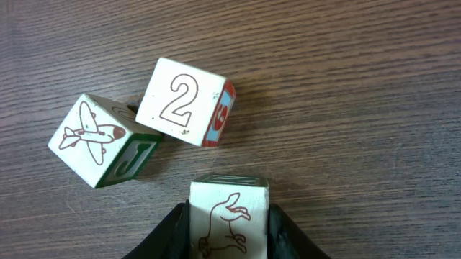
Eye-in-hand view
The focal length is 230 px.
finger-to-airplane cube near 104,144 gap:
58 millimetres
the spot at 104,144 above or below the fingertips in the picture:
above
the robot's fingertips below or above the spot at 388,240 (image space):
above
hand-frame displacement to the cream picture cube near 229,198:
right 1 millimetre, up 12 millimetres, back 4 millimetres
